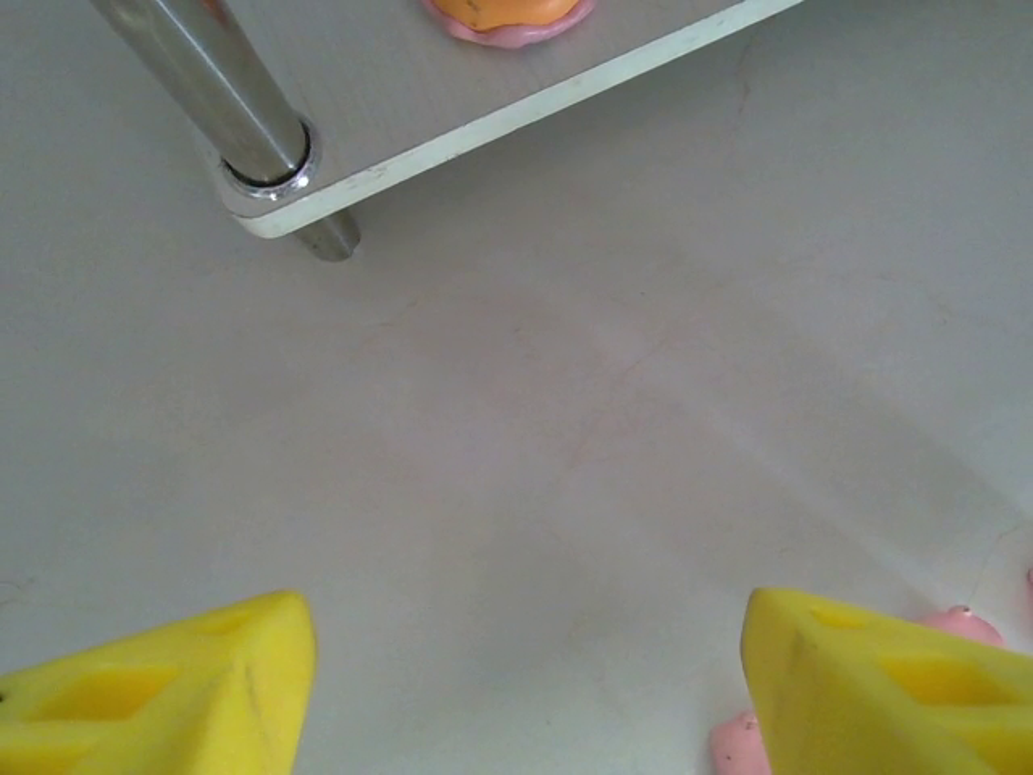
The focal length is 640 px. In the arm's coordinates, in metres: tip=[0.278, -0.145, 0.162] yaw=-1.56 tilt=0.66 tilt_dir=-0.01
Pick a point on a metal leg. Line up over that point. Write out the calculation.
Metal leg: at (191, 41)
Spot straight below the gripper: (522, 563)
Offset right in the image ~ -0.072 m
Offset up in the image ~ 0.118 m
Image right, in the arm's axes = (cos(yaw), sin(yaw)) = (cos(-1.56), sin(-1.56)) = (0.011, -1.000)
Image up, in the arm's axes = (-sin(yaw), cos(yaw)) = (1.000, 0.011)
Move = offset right * image right + offset up * image up = -0.072 * (0.011, -1.000) + 0.118 * (1.000, 0.011) = (0.117, 0.073) m
New position = tip + move = (0.278, -0.145) + (0.117, 0.073) = (0.395, -0.072) m
Distance to move = sqrt(0.117**2 + 0.073**2) = 0.138 m
Lined up before moving (within 0.02 m)? 0.138 >= 0.02, so no
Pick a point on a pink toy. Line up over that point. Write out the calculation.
Pink toy: at (514, 36)
Spot straight below the gripper: (522, 563)
Offset right in the image ~ -0.001 m
Offset up in the image ~ 0.159 m
Image right, in the arm's axes = (cos(yaw), sin(yaw)) = (cos(-1.56), sin(-1.56)) = (0.011, -1.000)
Image up, in the arm's axes = (-sin(yaw), cos(yaw)) = (1.000, 0.011)
Move = offset right * image right + offset up * image up = -0.001 * (0.011, -1.000) + 0.159 * (1.000, 0.011) = (0.159, 0.003) m
New position = tip + move = (0.278, -0.145) + (0.159, 0.003) = (0.437, -0.142) m
Distance to move = sqrt(0.159**2 + 0.003**2) = 0.159 m
Lined up before moving (within 0.02 m)? 0.159 >= 0.02, so no
